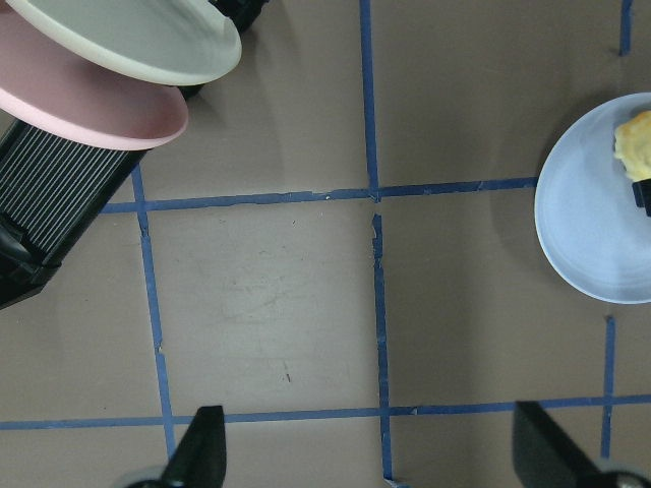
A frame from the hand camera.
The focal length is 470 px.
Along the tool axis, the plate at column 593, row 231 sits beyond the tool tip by 32.2 centimetres.
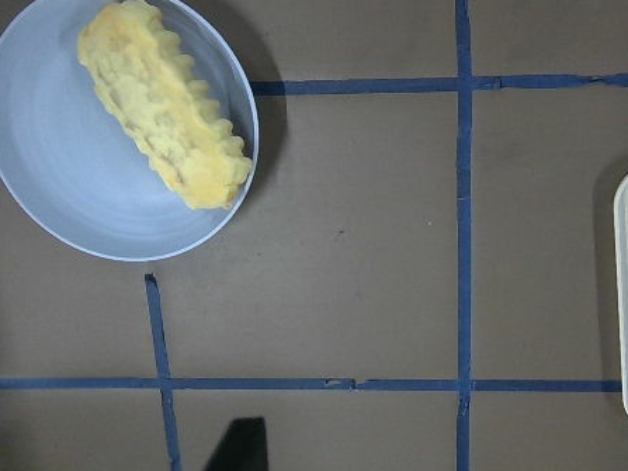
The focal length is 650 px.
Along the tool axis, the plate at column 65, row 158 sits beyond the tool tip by 33.5 centimetres.
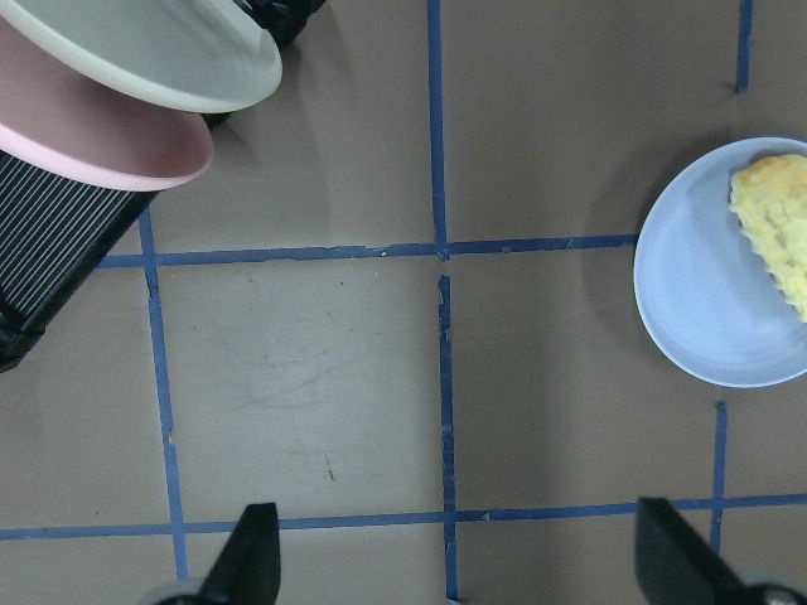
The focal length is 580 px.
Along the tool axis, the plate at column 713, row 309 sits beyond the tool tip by 33.6 centimetres.
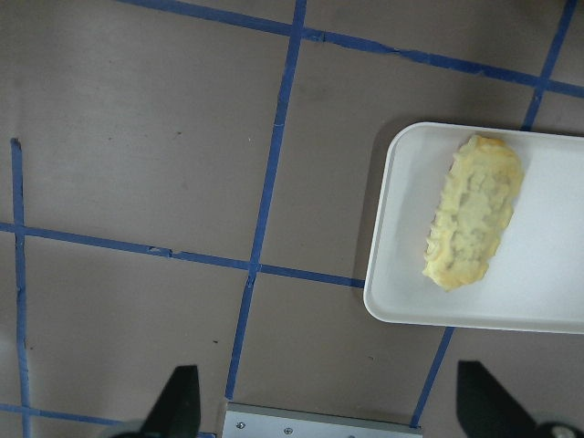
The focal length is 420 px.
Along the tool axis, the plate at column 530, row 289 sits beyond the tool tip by 31.1 centimetres.
